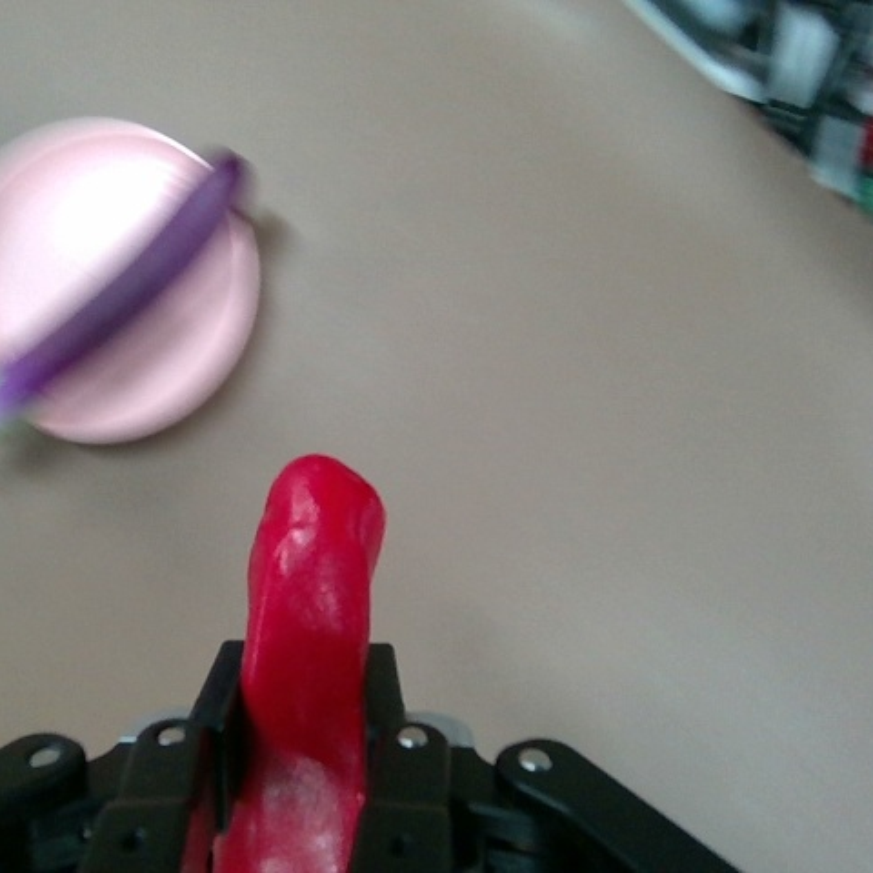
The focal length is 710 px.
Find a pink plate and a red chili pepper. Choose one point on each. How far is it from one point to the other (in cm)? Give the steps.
Pink plate: pixel (77, 195), depth ≈ 45.7 cm
Red chili pepper: pixel (319, 535), depth ≈ 14.0 cm
Gap across the image ≈ 24.9 cm
Depth gap = 45.7 − 14.0 = 31.7 cm
Total distance = √(gap across the image² + depth gap²) = √(24.9² + 31.7²) = 40.3 cm
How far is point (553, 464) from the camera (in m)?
0.425
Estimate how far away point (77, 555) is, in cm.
45.0
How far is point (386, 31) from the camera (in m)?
0.455
